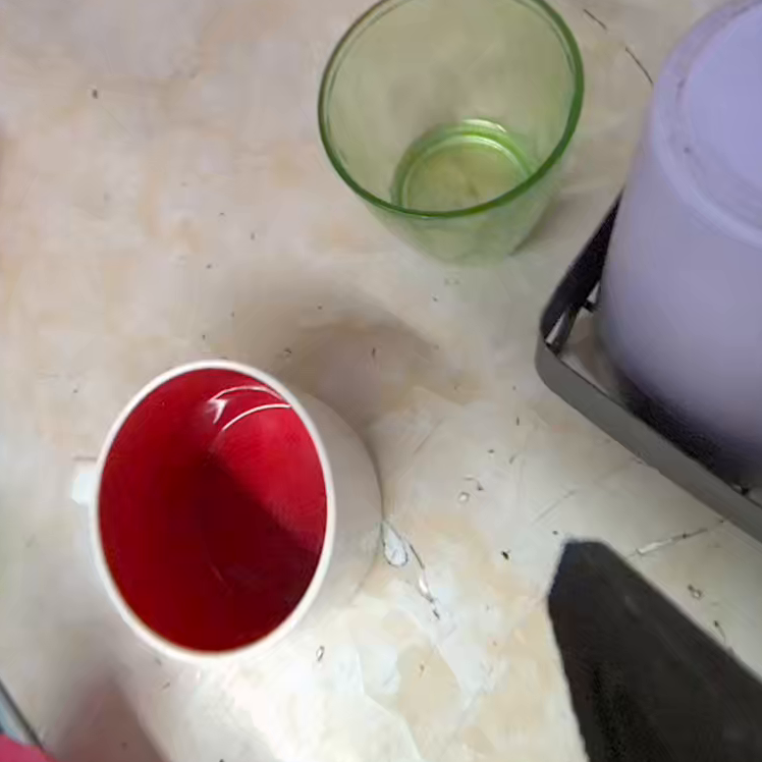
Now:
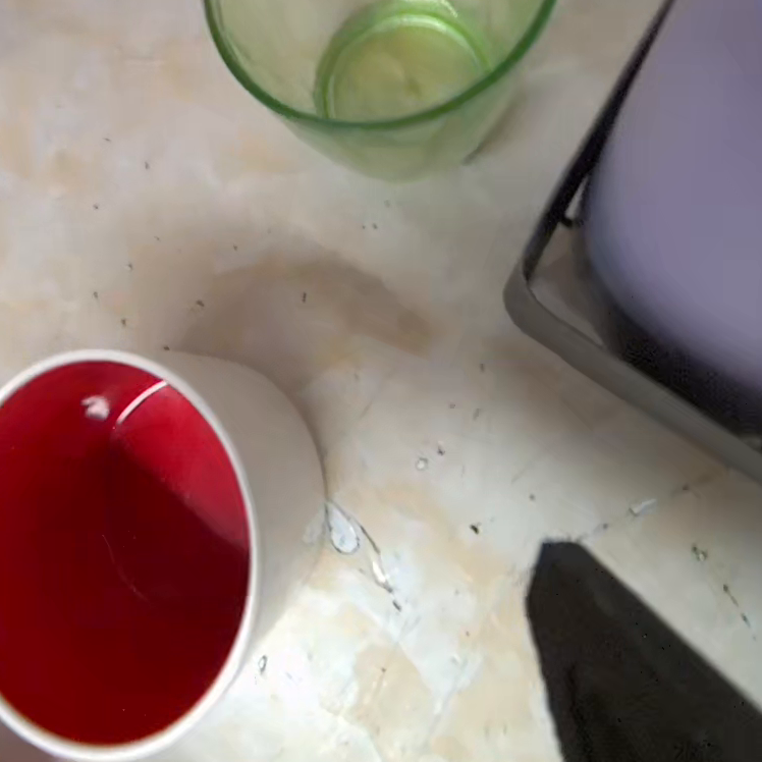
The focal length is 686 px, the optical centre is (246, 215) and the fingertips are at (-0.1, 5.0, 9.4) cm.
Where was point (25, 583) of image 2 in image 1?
[146, 544]
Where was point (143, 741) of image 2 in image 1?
[222, 656]
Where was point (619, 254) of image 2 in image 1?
[622, 331]
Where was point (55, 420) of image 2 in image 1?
[177, 420]
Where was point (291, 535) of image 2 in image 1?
[350, 544]
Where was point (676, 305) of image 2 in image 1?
[667, 372]
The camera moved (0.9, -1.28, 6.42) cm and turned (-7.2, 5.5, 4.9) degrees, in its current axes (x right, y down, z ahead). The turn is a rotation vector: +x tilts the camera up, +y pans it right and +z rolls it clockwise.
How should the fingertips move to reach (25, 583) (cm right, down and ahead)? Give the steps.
In image 1: (146, 544)
Lens distortion: small
Corrected for the turn = (146, 544) rotated by (7.2, -5.5, -4.9) degrees = (109, 458)
Disparity in y = 458 - 583 = -125 px
Pixels from centre = 458 - 215 = 243 px
Depth = (focal length * move down - pixels from centre * move ahead) / disparity = (686 * (-1.28) - 243 * 6.42) / (-125) = (-878.08 - 1560.06) / (-125) = -2438.14 / (-125) = 19.5 cm
Right of the camera ~ -6.3 cm
Down from the camera ~ 9.8 cm
From the fingertips = (right, down, depth) - fingertips = (-6.3, 9.8, 19.5) - (-0.1, 5.0, 9.4) = (-6.2, 4.8, 10.1) cm
Between the fingers? no
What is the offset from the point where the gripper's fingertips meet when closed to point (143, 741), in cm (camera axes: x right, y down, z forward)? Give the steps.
In image 1: (222, 656)
Lens distortion: small
Corrected for the turn = (222, 656) rotated by (7.2, -5.5, -4.9) degrees = (192, 548)
Disparity in y = 548 - 741 = -193 px
Pixels from centre = 548 - 215 = 333 px
Depth = (focal length * move down - pixels from centre * move ahead) / disparity = (686 * (-1.28) - 333 * 6.42) / (-193) = (-878.08 - 2137.86) / (-193) = -3015.94 / (-193) = 15.6 cm
Right of the camera ~ -2.4 cm
Down from the camera ~ 11.2 cm
From the fingertips = (right, down, depth) - fingertips = (-2.4, 11.2, 15.6) - (-0.1, 5.0, 9.4) = (-2.3, 6.2, 6.2) cm
Between the fingers? no
